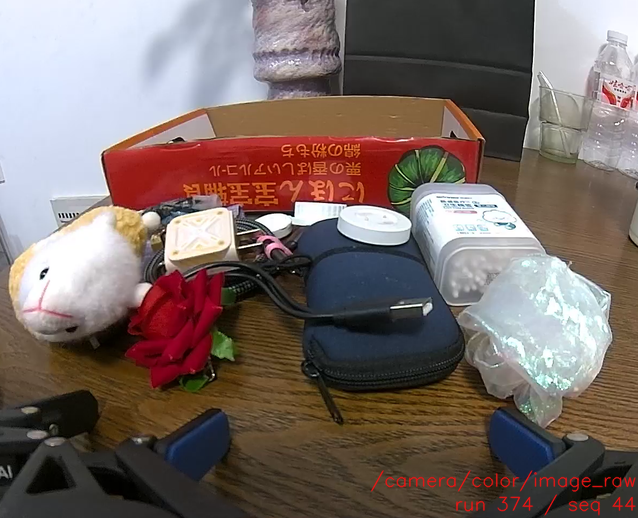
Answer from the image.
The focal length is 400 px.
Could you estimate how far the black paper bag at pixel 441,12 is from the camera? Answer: 427mm
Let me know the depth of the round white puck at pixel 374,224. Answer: 206mm
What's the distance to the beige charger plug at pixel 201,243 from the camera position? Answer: 218mm
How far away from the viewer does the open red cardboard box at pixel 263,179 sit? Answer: 304mm
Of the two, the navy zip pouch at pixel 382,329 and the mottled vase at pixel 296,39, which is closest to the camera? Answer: The navy zip pouch
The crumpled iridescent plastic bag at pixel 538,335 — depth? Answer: 123mm
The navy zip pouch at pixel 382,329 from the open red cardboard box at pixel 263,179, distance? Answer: 188mm
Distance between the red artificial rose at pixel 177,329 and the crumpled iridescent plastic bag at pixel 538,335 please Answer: 143mm
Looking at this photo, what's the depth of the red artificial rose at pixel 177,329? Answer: 162mm
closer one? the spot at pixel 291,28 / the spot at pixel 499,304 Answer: The spot at pixel 499,304
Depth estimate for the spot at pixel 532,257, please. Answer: 148mm
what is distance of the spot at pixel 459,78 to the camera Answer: 457mm
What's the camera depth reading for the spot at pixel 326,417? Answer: 151mm
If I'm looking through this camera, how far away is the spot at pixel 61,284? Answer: 139mm
